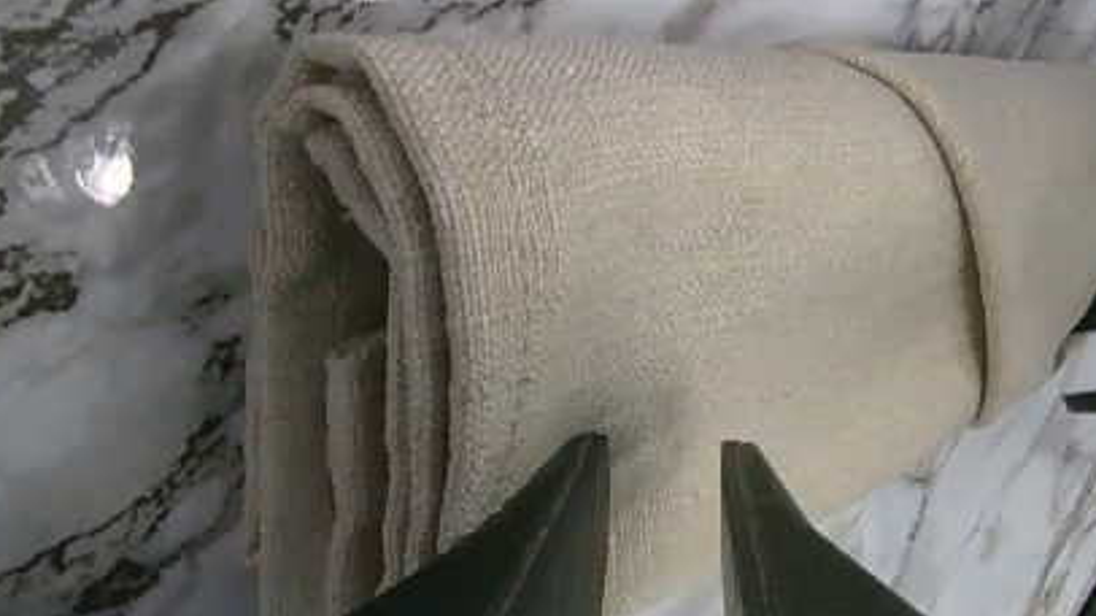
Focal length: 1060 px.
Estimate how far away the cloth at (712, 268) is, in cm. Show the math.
Physical span ~ 7.6 cm
Edge pixels: (706, 578), (717, 48)
Span in the image = sqrt((717 - 706)**2 + (578 - 48)**2) = 530 px
Distance = focal length * physical span / span in the image = 1060 * 7.6 / 530 = 15.2 cm
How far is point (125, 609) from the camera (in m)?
0.11
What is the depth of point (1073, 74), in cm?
23.2
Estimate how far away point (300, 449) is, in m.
0.12
